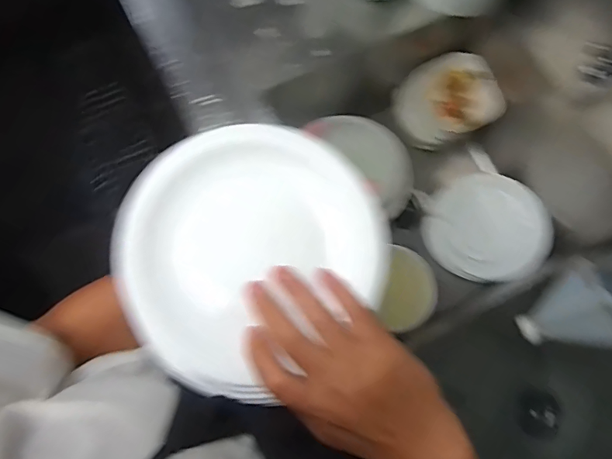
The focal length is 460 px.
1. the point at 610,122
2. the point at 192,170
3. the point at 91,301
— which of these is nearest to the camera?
the point at 192,170

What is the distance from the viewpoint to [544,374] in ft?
2.867

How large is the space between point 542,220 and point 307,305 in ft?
2.601

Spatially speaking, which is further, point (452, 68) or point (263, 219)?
point (452, 68)

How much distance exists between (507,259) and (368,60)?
0.491 metres

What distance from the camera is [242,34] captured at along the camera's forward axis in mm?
836

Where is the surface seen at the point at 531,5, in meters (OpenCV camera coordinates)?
(0.426, -0.422, 0.868)

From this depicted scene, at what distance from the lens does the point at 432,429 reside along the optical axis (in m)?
0.320

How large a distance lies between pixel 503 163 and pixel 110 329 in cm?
97.5

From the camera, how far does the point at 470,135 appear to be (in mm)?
1135

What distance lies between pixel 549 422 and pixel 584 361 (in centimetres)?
13.0

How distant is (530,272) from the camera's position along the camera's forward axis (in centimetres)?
94.6

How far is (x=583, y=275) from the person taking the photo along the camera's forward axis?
0.699m

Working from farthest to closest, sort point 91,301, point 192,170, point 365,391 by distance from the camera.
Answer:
point 91,301, point 192,170, point 365,391

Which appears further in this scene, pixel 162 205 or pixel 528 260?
pixel 528 260

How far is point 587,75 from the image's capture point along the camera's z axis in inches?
28.07

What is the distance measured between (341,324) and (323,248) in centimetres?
6.5

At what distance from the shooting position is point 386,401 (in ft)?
1.045

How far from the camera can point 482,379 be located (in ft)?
3.041

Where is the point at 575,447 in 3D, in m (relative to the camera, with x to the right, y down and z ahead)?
(0.474, 0.385, 0.811)

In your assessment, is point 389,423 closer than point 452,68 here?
Yes

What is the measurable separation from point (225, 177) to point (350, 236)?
0.353ft

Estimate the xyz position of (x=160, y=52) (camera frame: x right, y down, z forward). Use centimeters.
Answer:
(-24.5, -29.8, 77.4)
